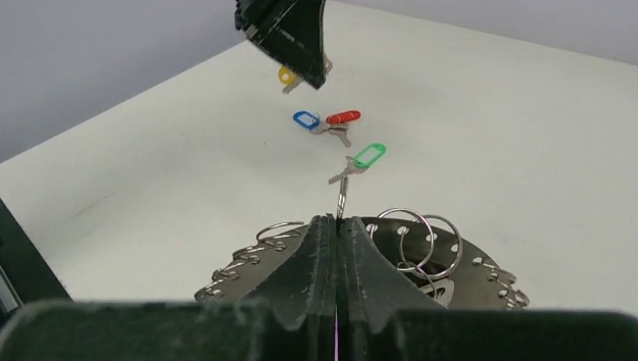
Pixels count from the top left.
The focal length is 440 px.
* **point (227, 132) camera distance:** 24.2 in
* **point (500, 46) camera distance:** 27.1 in
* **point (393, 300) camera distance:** 3.1 in
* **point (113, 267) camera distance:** 18.0 in
